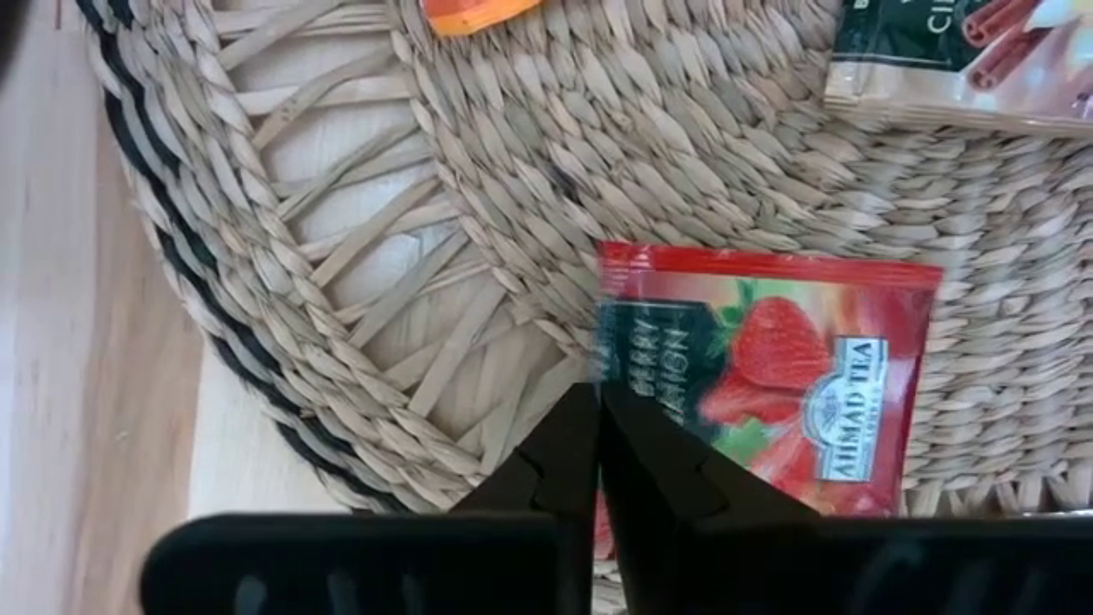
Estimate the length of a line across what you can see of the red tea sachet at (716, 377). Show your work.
True size ≈ 6.8 cm
Edge pixels: (601, 369), (916, 392)
Size in the image = √((916 - 601)² + (392 - 369)²) = 316 px
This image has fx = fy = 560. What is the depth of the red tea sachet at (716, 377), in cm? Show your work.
Distance = focal length · true size / size in the image = 560 · 6.8 / 316 = 12.1 cm
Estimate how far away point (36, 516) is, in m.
0.13
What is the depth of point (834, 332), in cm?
11.4
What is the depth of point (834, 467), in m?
0.12
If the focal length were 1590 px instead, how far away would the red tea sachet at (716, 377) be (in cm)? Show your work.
Distance = focal length · true size / size in the image = 1590 · 6.8 / 316 = 34.2 cm
